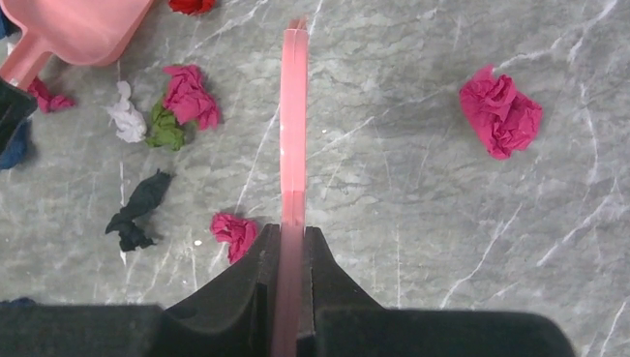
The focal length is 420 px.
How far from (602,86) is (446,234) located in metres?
0.177

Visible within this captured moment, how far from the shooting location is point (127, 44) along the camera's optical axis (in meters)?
0.414

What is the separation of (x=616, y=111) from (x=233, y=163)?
13.31 inches

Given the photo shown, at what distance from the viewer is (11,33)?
0.410 m

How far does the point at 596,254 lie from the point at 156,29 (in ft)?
1.492

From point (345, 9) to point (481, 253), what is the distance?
25.2 centimetres

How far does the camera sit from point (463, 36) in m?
0.361

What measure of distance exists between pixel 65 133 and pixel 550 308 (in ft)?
1.662

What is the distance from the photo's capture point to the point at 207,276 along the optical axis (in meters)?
0.430

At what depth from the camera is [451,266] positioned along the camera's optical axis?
0.386m

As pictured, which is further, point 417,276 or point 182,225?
point 182,225

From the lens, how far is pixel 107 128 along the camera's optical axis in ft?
1.409

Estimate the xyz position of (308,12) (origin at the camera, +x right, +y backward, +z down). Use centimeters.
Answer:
(-0.6, -38.1, -15.1)

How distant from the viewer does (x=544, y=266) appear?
1.223 ft

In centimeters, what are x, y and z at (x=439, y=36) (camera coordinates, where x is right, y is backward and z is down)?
(10.8, -36.5, -12.3)

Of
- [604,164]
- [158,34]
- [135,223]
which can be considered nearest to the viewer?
[604,164]

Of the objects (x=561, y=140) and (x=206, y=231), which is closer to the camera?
(x=561, y=140)

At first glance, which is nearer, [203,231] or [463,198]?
[463,198]

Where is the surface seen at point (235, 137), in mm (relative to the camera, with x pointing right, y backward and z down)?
(-77, -407, -39)

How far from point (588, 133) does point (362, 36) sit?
0.209 meters

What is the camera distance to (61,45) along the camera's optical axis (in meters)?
0.406

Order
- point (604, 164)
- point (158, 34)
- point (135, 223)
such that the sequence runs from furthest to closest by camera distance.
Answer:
point (135, 223) > point (158, 34) > point (604, 164)

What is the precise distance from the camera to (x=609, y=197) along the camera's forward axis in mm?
357
